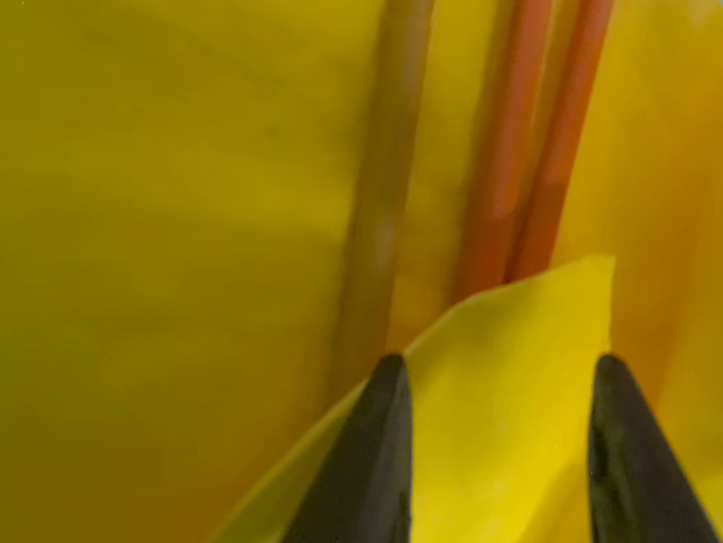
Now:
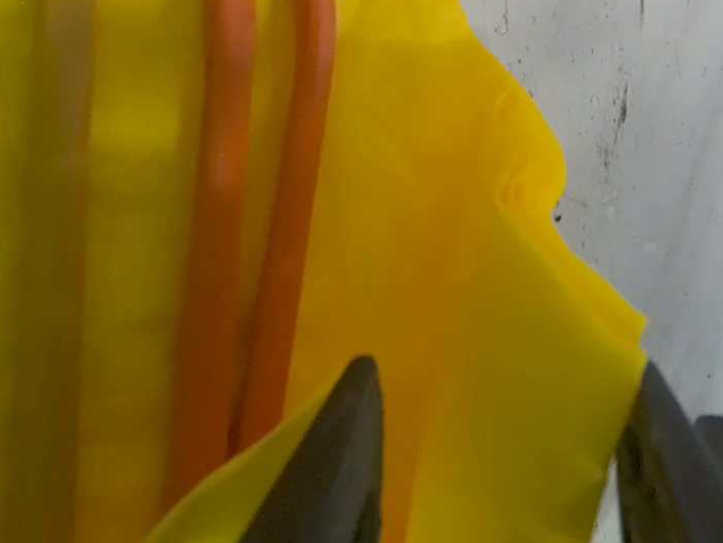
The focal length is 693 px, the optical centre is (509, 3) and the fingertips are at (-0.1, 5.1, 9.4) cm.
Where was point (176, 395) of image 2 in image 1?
[463, 255]
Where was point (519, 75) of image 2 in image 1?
out of view
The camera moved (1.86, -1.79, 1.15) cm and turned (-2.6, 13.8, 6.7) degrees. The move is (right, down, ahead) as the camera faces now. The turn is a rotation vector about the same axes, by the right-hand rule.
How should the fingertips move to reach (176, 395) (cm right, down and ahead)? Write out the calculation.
Match in image 1: (463, 255)
Lens distortion: small
Without the rotation = (463, 255) rotated by (2.6, -13.8, -6.7) degrees = (321, 243)
Disparity in y = 243 - 395 = -152 px
Pixels from centre = 243 - 3 = 240 px
Depth = (focal length * move down - pixels from centre * move ahead) / disparity = (693 * (-1.79) - 240 * 1.15) / (-152) = (-1240.47 - 276) / (-152) = -1516.47 / (-152) = 10.0 cm
Right of the camera ≈ -4.8 cm
Down from the camera ≈ 5.3 cm
From the fingertips = (right, down, depth) - fingertips = (-4.8, 5.3, 10.0) - (-0.1, 5.1, 9.4) = (-4.7, 0.2, 0.6) cm
Would the fingertips close on that exact spot? maybe
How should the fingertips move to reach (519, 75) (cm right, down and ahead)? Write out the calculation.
Match in image 1: out of view, so can't triangulate
Depth by eye ≈ 18.9 cm
Right of the camera ≈ 0.3 cm
Down from the camera ≈ 1.8 cm
From the fingertips = (right, down, depth) - fingertips = (0.3, 1.8, 18.9) - (-0.1, 5.1, 9.4) = (0.4, -3.3, 9.5) cm
Would the fingertips close on that exact spot? no
